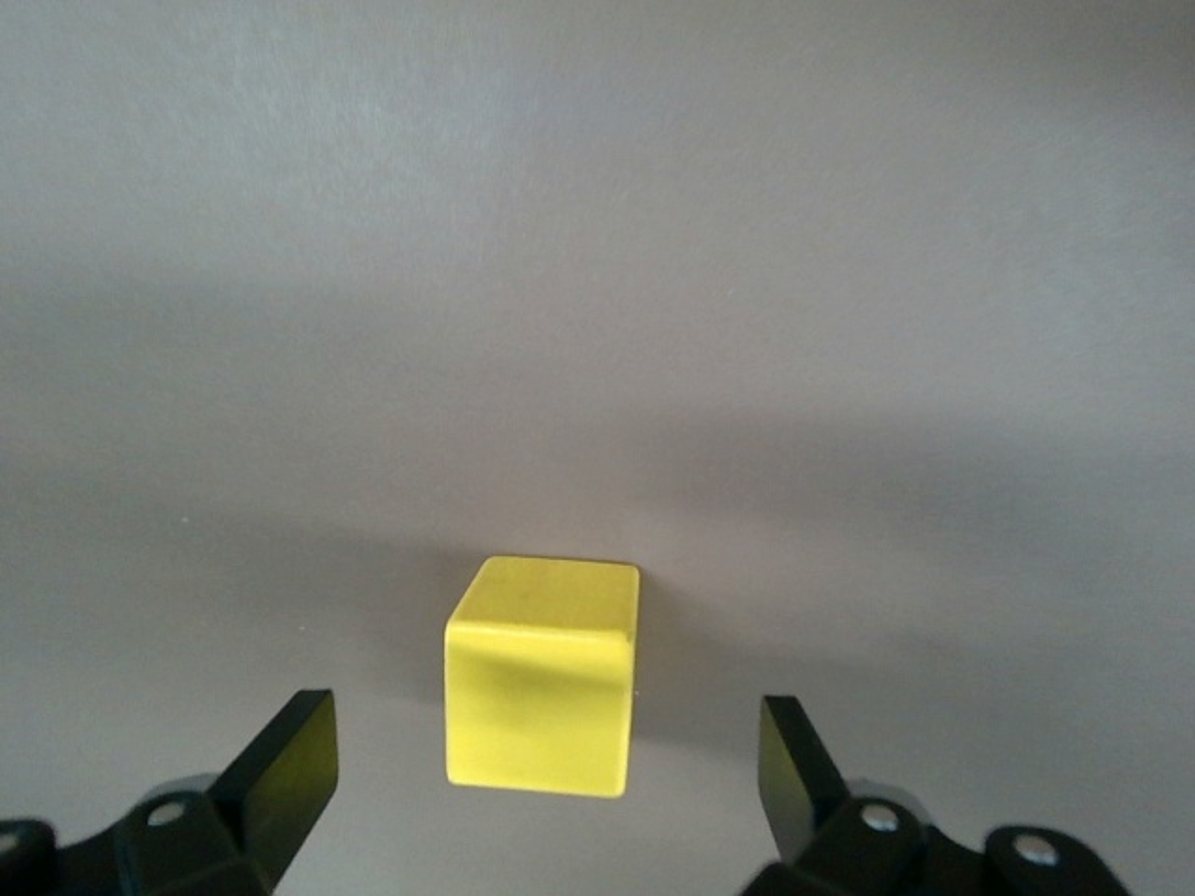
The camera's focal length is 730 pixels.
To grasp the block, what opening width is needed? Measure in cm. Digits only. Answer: 5.0
